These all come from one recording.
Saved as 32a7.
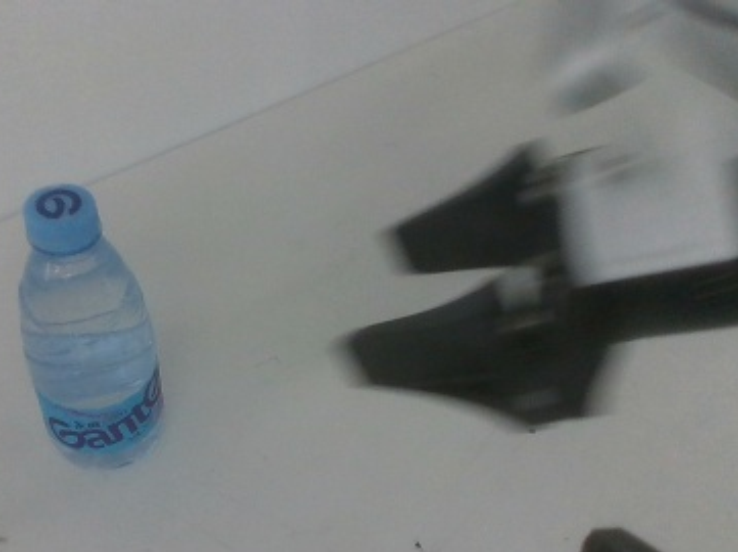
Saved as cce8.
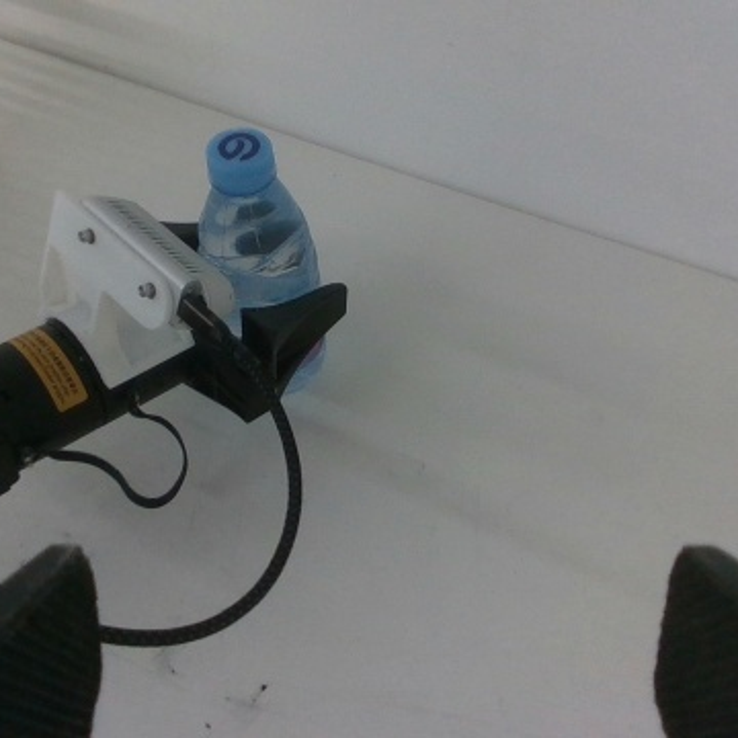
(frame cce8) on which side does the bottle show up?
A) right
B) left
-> B) left
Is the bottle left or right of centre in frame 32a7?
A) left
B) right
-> A) left
